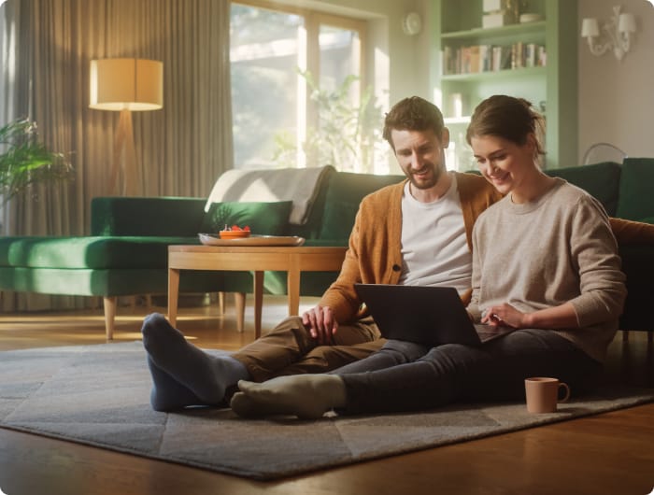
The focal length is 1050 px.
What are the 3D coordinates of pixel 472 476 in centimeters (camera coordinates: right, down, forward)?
(23, 37, 169)

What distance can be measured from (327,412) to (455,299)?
0.37m

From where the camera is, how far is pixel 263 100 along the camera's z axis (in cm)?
781

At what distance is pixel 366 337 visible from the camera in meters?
2.70

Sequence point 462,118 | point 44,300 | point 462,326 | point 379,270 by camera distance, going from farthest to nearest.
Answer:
point 462,118, point 44,300, point 379,270, point 462,326

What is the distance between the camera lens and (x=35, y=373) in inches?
124

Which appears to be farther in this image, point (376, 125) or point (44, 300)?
point (376, 125)

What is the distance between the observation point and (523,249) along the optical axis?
2.43 meters

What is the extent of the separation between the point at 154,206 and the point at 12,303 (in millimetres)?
1279

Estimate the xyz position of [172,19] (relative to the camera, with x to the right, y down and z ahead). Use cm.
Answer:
(-101, -150, 686)

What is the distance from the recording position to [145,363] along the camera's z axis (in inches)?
134

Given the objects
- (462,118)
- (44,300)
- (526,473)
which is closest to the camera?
(526,473)

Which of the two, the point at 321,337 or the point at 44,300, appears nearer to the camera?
the point at 321,337

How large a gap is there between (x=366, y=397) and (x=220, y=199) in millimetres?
3468

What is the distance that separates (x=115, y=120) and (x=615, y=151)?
332cm

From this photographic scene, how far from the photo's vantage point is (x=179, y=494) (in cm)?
158

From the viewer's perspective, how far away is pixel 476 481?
1652 millimetres

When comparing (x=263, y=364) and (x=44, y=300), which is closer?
(x=263, y=364)

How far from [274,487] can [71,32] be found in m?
5.23

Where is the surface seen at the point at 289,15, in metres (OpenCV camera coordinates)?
(-0.29, -1.76, 7.94)

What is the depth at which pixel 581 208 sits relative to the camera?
93.0 inches

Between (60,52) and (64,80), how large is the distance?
0.17 meters

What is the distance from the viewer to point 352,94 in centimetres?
847
